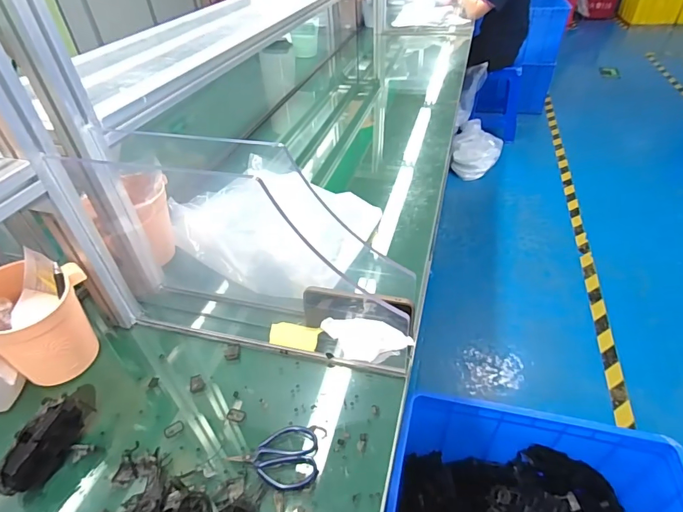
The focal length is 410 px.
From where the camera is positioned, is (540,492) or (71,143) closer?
(71,143)

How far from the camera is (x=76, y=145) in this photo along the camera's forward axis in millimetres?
563

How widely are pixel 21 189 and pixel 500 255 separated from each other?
195.7 cm

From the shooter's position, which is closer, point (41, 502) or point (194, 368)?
point (41, 502)

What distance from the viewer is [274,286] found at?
723 millimetres

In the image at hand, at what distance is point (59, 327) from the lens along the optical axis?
1.816ft

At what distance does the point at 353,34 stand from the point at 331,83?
319 millimetres

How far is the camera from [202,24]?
110.3 centimetres

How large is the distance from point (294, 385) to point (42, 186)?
1.370 feet

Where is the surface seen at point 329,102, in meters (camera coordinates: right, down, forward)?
(-0.077, -1.019, 2.708)

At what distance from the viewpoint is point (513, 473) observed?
3.565 ft

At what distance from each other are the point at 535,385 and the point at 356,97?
75.11 inches

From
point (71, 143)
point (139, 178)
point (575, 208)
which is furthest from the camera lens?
point (575, 208)

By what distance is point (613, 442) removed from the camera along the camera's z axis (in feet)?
3.238

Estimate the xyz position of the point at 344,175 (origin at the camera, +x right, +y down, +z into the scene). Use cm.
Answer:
(2.0, -54.9, 280.0)

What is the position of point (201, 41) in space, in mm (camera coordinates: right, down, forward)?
(-314, -480, 918)

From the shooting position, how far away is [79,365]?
60.8 centimetres

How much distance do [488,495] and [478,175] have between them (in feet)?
6.917

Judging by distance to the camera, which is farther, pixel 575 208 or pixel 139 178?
pixel 575 208

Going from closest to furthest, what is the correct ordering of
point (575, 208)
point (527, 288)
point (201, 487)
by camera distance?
point (201, 487)
point (527, 288)
point (575, 208)

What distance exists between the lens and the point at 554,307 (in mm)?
1725

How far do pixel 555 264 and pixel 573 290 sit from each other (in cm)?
17.3

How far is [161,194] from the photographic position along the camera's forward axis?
2.428 feet
